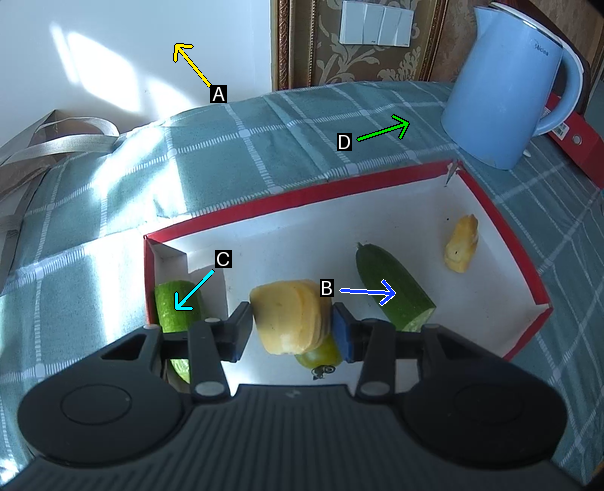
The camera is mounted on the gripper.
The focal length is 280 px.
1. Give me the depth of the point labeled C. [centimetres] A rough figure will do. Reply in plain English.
It's roughly 17 cm from the lens.
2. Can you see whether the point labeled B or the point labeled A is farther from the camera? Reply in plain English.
The point labeled A sits farther back.
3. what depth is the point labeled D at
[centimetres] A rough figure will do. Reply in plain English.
Maybe 35 cm.
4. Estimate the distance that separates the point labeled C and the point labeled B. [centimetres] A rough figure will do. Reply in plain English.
My estimate is 15 cm.
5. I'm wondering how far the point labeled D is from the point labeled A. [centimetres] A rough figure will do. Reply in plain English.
The distance is about 41 cm.
